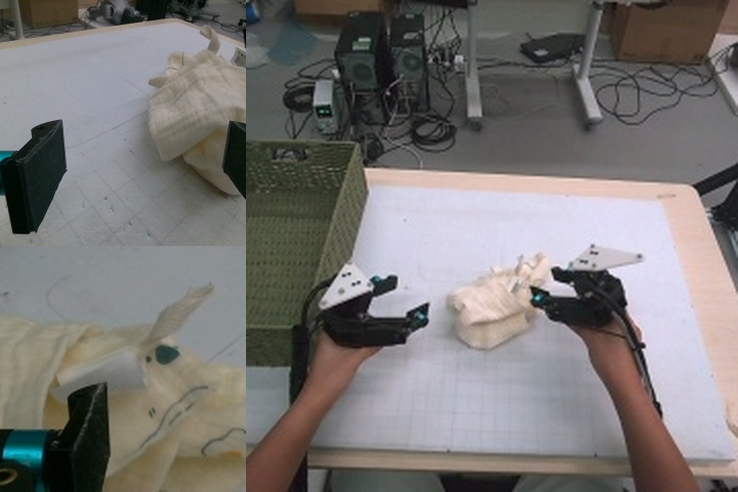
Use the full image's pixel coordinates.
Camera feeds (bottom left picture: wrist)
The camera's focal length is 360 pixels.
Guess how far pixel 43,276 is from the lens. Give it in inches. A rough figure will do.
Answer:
About 12 inches from the camera.
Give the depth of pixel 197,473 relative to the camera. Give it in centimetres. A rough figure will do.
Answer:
Pixel 197,473 sits about 17 centimetres away.
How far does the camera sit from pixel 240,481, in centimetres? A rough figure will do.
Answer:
It's 17 centimetres away.
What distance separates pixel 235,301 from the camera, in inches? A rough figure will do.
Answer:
The camera is 11 inches from pixel 235,301.
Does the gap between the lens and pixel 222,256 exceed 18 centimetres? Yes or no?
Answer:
Yes
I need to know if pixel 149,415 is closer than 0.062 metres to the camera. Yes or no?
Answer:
No
